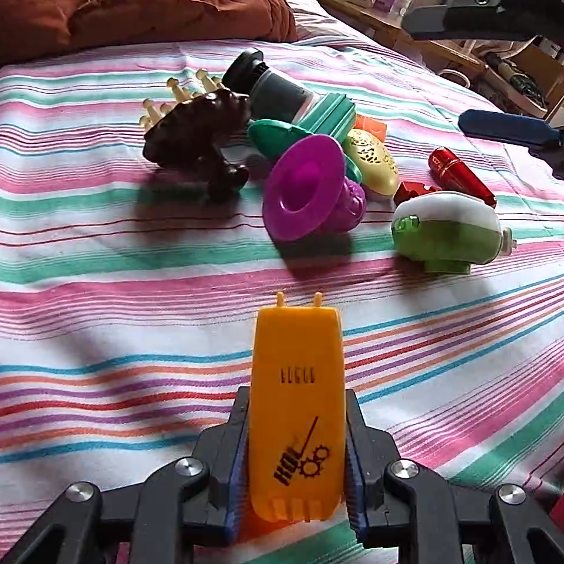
**Depth to the yellow toy, please.
(A) 3.3 cm
(B) 9.1 cm
(C) 5.5 cm**
(B) 9.1 cm

**Depth to the striped bed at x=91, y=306, please.
(A) 12.7 cm
(B) 27.9 cm
(C) 5.8 cm**
(A) 12.7 cm

**How wide is the yellow toy where the fingers would close on it?**
2.5 cm.

